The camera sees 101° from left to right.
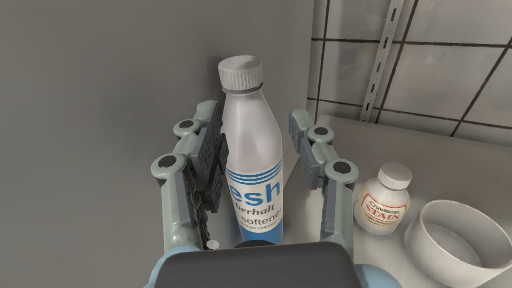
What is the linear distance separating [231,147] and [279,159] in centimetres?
5.4

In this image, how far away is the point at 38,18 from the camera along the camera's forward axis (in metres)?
0.089

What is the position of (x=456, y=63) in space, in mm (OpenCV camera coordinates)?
(392, -157, 415)

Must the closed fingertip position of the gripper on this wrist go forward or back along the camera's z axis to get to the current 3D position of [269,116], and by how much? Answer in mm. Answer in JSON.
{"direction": "forward", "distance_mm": 49}

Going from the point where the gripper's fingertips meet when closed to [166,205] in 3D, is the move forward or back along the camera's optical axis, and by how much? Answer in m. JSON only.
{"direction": "back", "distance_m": 0.066}

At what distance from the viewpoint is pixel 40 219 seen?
10.6cm

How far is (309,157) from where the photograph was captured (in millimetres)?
107

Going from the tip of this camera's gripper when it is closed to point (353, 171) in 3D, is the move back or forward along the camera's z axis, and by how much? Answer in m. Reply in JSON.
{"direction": "back", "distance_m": 0.050}

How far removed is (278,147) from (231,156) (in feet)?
0.153

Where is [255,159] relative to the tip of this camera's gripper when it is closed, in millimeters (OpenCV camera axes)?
(-1, 23, 51)

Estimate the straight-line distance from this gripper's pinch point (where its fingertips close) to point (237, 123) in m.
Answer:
0.043

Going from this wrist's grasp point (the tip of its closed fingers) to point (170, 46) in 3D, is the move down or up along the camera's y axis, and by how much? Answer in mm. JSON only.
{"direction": "up", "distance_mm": 60}

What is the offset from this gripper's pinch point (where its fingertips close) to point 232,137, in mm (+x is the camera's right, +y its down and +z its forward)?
(-22, 3, 46)

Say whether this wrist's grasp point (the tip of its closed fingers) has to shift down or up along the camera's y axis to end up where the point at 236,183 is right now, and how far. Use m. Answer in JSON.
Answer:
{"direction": "down", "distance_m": 0.050}

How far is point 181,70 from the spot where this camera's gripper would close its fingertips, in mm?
76

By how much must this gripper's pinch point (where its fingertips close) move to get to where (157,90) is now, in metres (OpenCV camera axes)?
(-0.069, -0.029, 0.002)

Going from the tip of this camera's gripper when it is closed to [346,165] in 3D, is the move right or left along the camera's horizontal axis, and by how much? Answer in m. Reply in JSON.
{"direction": "right", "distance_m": 0.041}

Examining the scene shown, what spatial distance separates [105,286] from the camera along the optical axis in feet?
0.484

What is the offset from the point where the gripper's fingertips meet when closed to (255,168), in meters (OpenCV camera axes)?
(-0.001, 0.032, 0.058)

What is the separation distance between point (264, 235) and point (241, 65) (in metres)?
0.221
